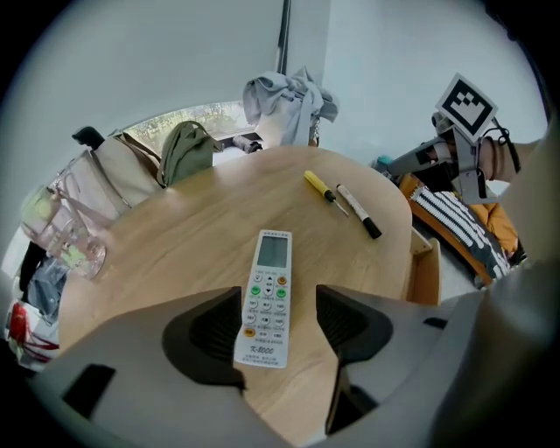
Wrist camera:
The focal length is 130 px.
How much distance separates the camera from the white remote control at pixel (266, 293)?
11.9 centimeters.
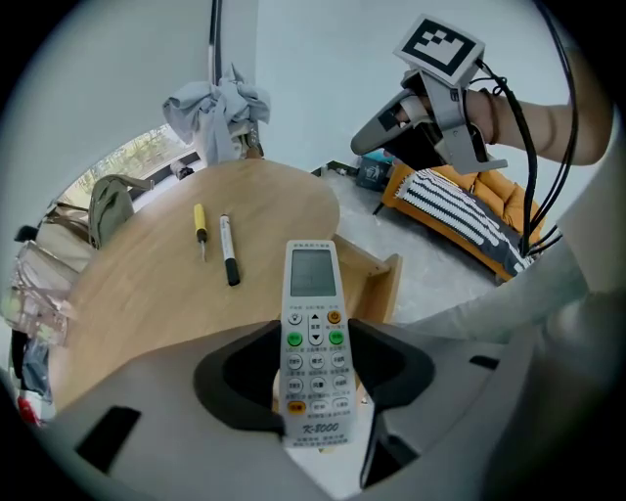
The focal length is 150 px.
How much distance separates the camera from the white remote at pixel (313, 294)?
10.0 centimeters.
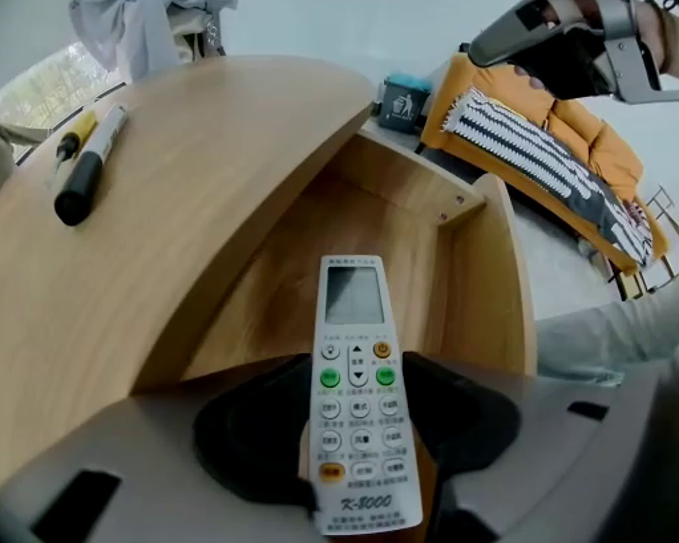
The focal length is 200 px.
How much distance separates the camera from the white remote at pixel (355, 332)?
10.0 centimeters.
